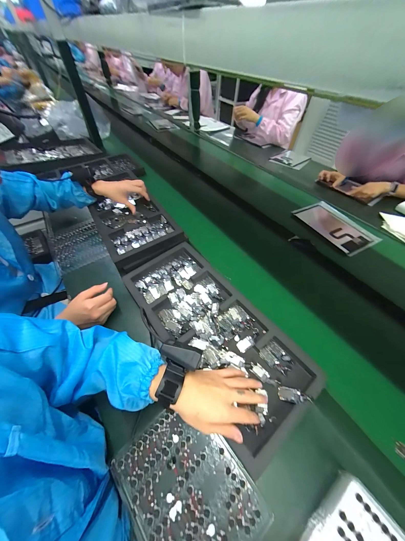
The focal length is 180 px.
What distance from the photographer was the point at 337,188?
877 millimetres

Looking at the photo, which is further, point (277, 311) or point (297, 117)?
point (297, 117)

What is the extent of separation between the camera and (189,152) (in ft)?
4.230

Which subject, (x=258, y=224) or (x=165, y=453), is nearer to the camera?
(x=165, y=453)

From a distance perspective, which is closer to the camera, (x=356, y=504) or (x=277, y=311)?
(x=356, y=504)

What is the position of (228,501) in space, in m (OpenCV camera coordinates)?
(0.041, 0.364, 0.285)

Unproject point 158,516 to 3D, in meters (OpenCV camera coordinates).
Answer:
(-0.068, 0.373, 0.274)

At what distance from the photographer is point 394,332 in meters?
0.460

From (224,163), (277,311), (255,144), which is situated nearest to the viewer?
(277,311)

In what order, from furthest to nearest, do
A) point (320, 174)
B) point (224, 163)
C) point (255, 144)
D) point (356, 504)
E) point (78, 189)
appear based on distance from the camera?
1. point (255, 144)
2. point (224, 163)
3. point (320, 174)
4. point (78, 189)
5. point (356, 504)

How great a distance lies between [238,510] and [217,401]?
16.1 centimetres

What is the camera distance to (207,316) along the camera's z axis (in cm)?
45.0

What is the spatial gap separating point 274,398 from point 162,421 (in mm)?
217

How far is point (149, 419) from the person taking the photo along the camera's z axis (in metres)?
0.342

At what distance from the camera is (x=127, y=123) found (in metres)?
1.399

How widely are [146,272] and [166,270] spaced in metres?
0.058

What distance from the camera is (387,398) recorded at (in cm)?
35.9

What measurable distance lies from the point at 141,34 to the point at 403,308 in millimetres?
934

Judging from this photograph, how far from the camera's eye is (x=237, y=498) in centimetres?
28.6

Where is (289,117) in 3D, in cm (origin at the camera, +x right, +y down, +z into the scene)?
(55.5, -97.2, 114.4)

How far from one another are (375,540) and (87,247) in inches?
33.40

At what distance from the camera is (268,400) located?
0.348 metres

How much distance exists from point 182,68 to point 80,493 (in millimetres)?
2385
